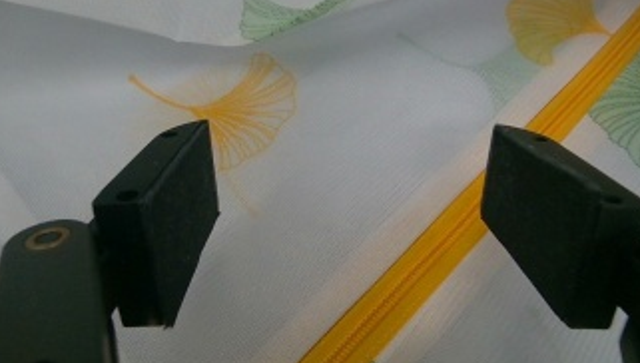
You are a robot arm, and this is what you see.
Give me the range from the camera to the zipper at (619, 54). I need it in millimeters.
About 143 mm
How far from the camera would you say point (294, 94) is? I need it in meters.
About 0.145 m
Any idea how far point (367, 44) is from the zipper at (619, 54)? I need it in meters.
About 0.084 m
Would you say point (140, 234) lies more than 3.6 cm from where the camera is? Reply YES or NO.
YES
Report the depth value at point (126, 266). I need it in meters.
About 0.073 m
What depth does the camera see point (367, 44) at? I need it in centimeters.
About 15.1 cm
